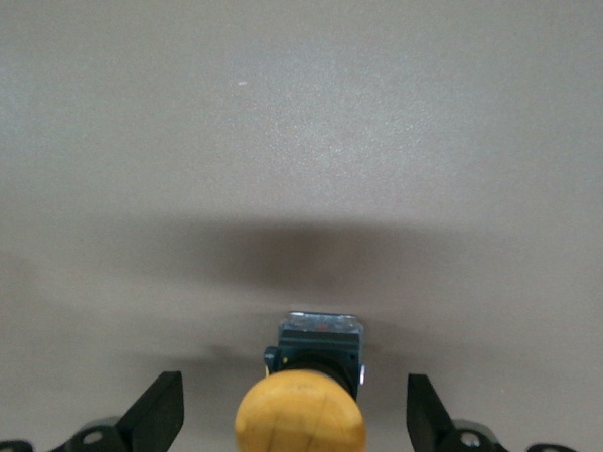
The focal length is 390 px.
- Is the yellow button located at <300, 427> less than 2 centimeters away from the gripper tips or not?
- No.
